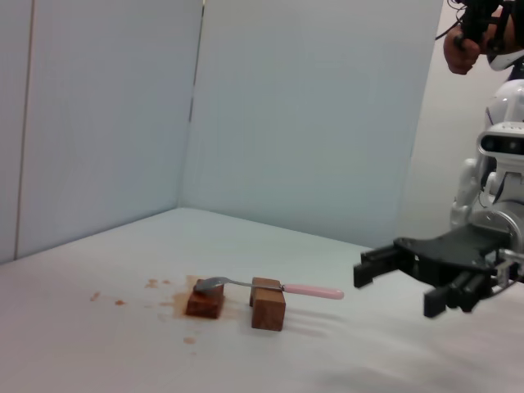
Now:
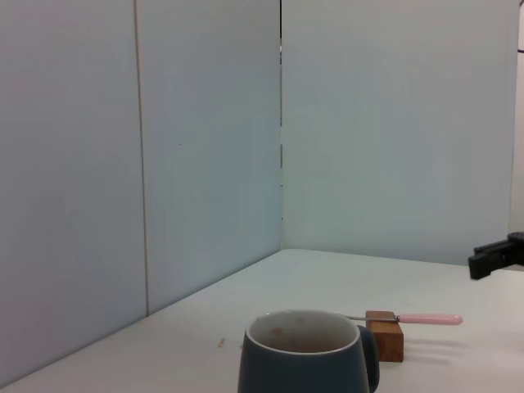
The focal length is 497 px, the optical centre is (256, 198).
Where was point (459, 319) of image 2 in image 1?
[341, 294]
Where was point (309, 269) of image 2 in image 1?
[202, 231]
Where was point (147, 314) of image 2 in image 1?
[15, 258]
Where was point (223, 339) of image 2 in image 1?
[98, 293]
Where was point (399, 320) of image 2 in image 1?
[284, 289]
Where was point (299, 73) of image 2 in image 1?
[221, 25]
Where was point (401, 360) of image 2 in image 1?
[280, 329]
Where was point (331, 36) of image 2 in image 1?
out of view
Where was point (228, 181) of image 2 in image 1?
[129, 126]
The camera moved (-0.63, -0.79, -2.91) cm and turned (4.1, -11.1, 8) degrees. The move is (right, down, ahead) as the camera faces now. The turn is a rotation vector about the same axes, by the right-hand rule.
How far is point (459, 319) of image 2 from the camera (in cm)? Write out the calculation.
Match in image 1: (341, 294)
Lens distortion: small
Corrected for the turn = (341, 294) rotated by (-4.1, 11.1, -8) degrees = (463, 317)
Disparity in x = 463 - 459 = 4 px, too small to triangulate
Depth: about 51.5 cm
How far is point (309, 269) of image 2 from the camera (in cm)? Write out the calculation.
Match in image 1: (202, 231)
Lens distortion: small
Corrected for the turn = (202, 231) rotated by (-4.1, 11.1, -8) degrees = (306, 267)
Disparity in x = 306 - 309 = -3 px, too small to triangulate
Depth: about 83.4 cm
